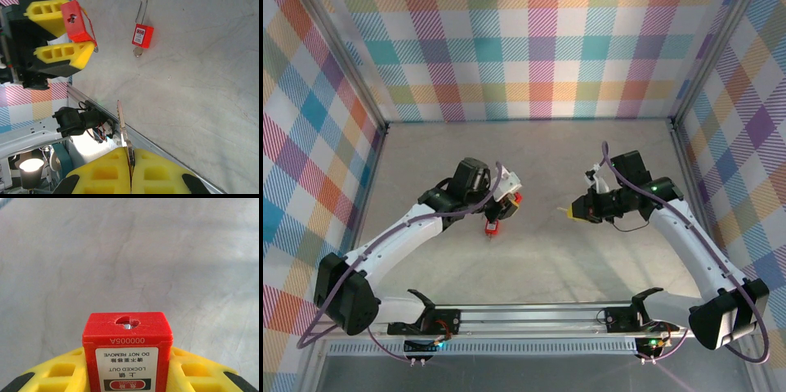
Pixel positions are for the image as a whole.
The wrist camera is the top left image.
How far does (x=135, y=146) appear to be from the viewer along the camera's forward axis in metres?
0.443

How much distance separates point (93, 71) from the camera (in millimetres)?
565

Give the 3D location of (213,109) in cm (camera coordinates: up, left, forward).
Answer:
(-2.0, -14.7, 27.0)

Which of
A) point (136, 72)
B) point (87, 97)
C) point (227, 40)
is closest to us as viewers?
point (227, 40)

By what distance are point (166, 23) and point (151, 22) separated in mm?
41

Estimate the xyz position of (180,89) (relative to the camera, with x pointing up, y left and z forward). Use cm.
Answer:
(1.5, -10.5, 31.3)

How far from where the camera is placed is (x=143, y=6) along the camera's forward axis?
0.355 meters

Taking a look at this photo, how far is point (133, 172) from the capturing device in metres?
0.067

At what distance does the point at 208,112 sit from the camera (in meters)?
0.277

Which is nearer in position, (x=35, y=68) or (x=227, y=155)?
(x=35, y=68)

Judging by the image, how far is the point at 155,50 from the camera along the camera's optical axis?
13.63 inches

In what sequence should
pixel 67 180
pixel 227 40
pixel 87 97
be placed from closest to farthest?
pixel 67 180, pixel 227 40, pixel 87 97

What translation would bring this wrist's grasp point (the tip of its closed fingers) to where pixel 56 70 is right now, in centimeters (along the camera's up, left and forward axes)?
(6.7, 8.6, 9.4)

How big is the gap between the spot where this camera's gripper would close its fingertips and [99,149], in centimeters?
55.9

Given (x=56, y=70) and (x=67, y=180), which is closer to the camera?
(x=67, y=180)

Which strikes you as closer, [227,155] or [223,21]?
[223,21]

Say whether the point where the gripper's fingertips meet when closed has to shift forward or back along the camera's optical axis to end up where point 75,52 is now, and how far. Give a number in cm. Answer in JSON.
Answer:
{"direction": "forward", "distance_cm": 8.9}

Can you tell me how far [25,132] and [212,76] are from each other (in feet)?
1.536

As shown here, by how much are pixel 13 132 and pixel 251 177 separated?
529 millimetres

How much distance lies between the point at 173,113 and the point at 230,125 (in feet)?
0.349

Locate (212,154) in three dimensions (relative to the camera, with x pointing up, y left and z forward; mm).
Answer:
(-102, -151, 282)

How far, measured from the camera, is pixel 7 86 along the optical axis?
632mm

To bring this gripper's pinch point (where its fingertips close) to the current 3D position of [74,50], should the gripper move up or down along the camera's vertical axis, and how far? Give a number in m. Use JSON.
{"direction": "up", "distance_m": 0.090}

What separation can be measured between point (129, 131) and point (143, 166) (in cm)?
38.9

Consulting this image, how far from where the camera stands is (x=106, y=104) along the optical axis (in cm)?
53.2

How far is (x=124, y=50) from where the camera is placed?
0.426 m

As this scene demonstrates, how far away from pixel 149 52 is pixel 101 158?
0.319m
